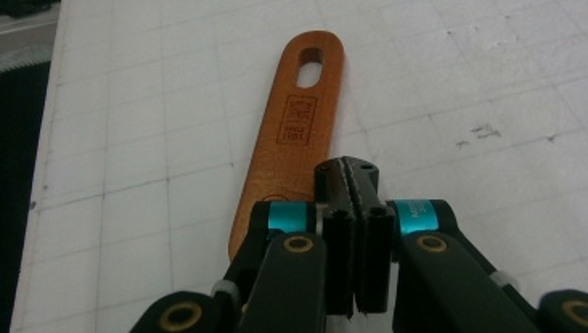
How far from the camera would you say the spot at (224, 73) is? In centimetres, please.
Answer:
~14.5 centimetres
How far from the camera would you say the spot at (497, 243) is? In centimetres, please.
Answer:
~10.0 centimetres
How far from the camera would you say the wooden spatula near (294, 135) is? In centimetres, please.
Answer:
~12.3 centimetres
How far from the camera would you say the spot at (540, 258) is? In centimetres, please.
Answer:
~9.6 centimetres
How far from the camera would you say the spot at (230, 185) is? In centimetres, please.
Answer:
~12.1 centimetres
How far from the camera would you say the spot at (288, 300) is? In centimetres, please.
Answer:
~5.4 centimetres
